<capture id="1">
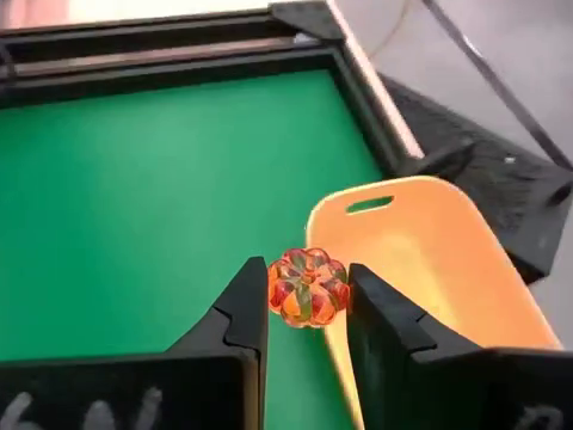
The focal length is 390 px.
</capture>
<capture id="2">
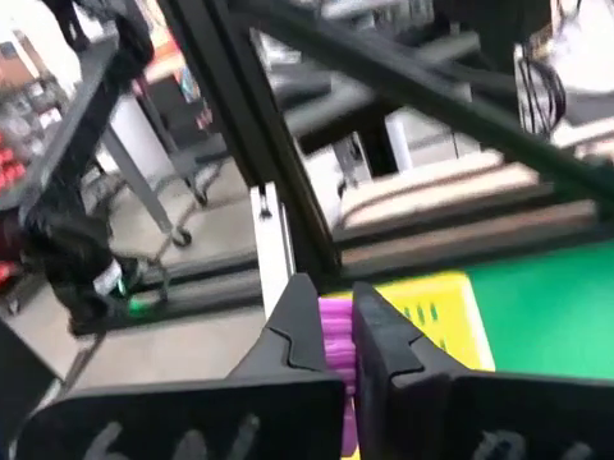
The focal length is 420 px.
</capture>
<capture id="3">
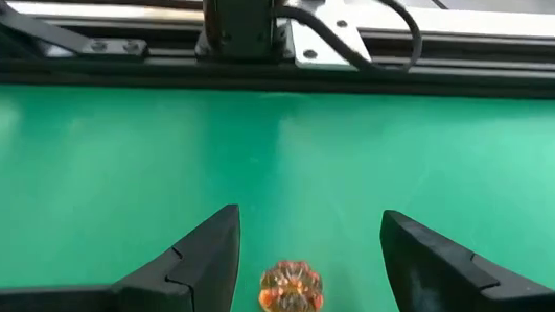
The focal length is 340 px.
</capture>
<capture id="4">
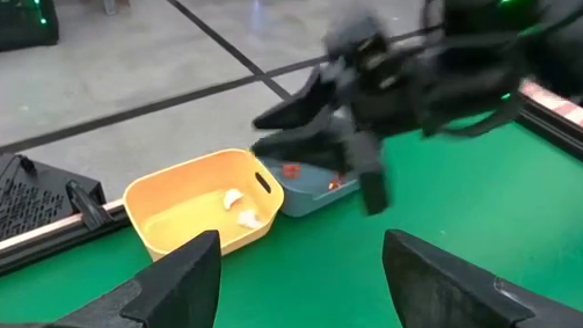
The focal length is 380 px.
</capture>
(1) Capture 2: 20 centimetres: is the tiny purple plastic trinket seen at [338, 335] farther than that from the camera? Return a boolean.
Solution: false
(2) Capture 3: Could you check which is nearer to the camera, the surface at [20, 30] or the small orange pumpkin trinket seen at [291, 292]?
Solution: The small orange pumpkin trinket seen at [291, 292] is nearer.
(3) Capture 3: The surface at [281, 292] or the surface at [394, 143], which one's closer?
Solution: It looks like the surface at [281, 292] is nearer.
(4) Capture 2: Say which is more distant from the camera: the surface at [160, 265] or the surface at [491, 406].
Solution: The surface at [160, 265] is more distant.
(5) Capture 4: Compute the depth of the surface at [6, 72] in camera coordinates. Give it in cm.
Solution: It's 193.9 centimetres away.
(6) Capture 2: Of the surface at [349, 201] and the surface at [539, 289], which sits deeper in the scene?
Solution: The more distant is the surface at [349, 201].
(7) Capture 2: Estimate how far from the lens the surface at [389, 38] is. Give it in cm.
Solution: It's roughly 61.7 centimetres from the lens.
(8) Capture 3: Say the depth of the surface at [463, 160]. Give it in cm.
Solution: Maybe 18.2 centimetres.
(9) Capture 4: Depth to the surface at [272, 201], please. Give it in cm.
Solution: Roughly 41.7 centimetres from the viewpoint.
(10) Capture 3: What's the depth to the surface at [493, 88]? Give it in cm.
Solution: 23.1 centimetres or so.
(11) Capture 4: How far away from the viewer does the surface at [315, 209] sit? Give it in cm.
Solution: Estimated at 46.4 centimetres.
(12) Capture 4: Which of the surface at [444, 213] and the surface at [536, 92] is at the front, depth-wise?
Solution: I'd say the surface at [444, 213].
